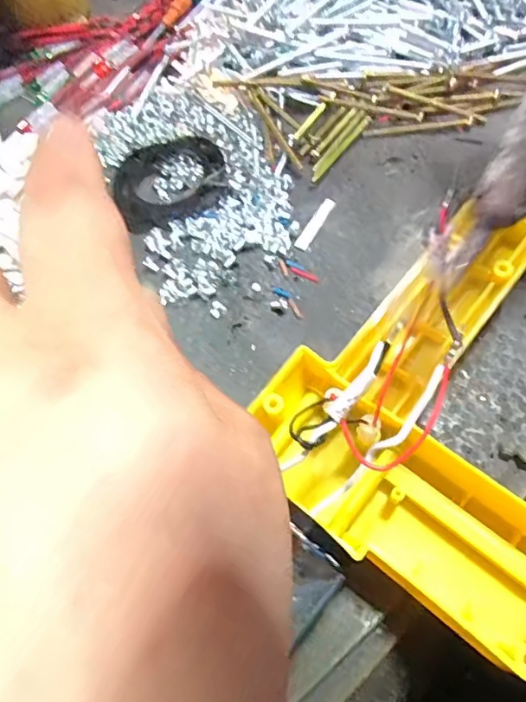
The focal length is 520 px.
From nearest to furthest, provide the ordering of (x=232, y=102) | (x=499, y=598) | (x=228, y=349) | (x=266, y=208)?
(x=499, y=598), (x=228, y=349), (x=266, y=208), (x=232, y=102)

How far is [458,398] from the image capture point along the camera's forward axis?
21.1cm

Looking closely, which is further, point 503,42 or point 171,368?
point 503,42

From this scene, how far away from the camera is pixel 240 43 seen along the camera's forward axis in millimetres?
306

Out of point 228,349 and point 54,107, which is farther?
point 54,107

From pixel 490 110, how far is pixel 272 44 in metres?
0.128

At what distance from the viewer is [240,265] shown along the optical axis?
247 mm

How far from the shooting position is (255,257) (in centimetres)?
24.7

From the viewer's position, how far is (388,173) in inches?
10.25

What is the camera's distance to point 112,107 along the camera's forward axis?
0.299m

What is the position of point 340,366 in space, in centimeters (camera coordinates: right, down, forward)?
(2.8, 0.6, 18.9)

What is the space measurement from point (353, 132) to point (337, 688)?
0.249m

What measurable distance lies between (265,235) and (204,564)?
189mm

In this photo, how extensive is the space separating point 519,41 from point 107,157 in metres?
0.247

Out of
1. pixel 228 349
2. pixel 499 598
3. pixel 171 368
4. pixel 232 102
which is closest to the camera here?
pixel 171 368

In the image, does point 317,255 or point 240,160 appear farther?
point 240,160

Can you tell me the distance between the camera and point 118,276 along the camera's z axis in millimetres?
109

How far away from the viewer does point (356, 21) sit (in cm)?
30.8

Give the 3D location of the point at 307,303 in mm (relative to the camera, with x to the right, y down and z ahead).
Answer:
(20, -21, 235)

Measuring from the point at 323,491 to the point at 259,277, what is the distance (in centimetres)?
10.1

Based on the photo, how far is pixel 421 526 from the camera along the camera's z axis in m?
0.185

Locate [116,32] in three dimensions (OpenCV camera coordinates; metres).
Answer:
(-0.092, -0.200, 0.328)

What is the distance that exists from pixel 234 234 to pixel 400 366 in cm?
10.8
